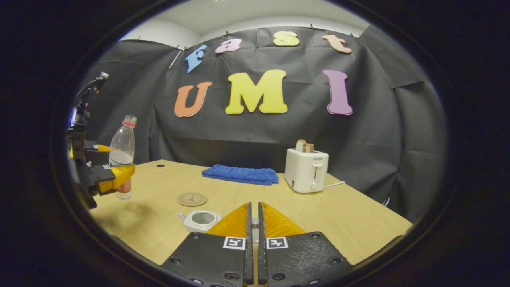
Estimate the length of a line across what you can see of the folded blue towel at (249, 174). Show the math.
Real size ≈ 38.4 cm
Edges: (201, 171), (278, 177)
Size in pixels = √((278 - 201)² + (177 - 171)²) = 77 px
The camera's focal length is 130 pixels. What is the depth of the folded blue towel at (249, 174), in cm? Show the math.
Depth = focal length × real size / size in pixels = 130 × 38.4 / 77 = 64.8 cm
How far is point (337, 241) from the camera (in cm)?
17.0
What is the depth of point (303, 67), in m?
0.58
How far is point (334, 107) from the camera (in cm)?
55.9
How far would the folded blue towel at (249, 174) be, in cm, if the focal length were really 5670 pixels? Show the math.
Depth = focal length × real size / size in pixels = 5670 × 38.4 / 77 = 2827.6 cm
